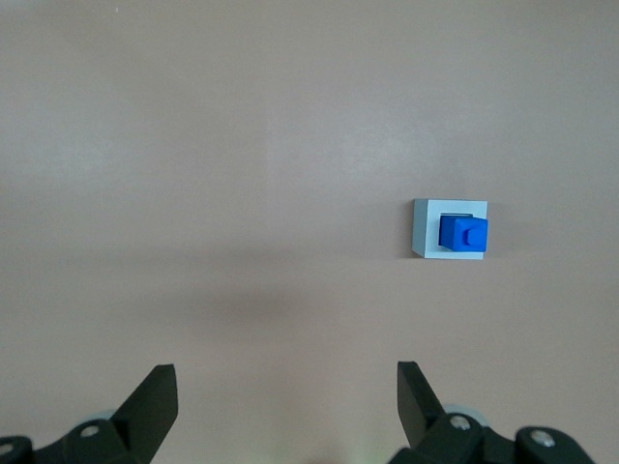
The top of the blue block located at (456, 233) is 148 millimeters above the table.
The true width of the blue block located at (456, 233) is 48 millimeters.
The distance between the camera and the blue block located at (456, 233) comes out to 512 millimeters.
